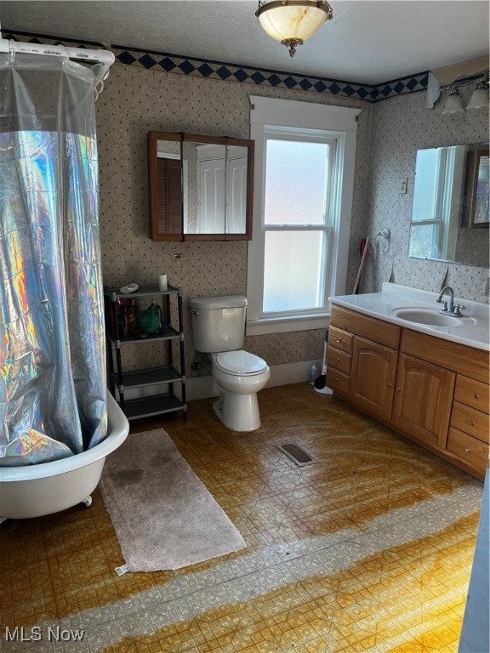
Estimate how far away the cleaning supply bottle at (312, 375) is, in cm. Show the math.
Edge pixels: (313, 362), (312, 384)
Actual size ≈ 19.1 cm
Size in pixels = √((313 − 312)² + (384 − 362)²) = 22 px
Focal length ≈ 490 px
Depth = focal length × actual size ÷ size in pixels = 490 × 19.1 ÷ 22 = 425.4 cm
